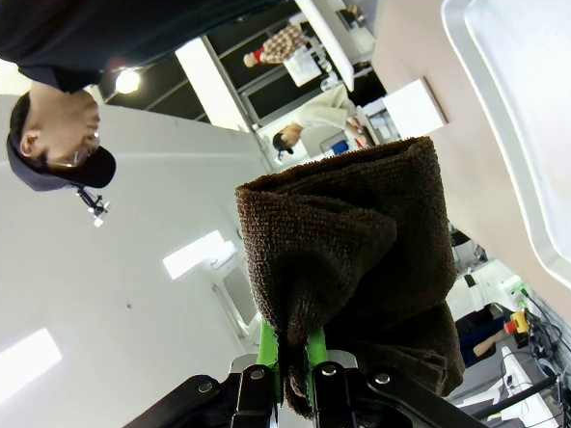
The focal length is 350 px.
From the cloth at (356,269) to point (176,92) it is 654 cm.
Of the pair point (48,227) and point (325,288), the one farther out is point (48,227).
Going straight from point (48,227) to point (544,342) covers 238 cm.
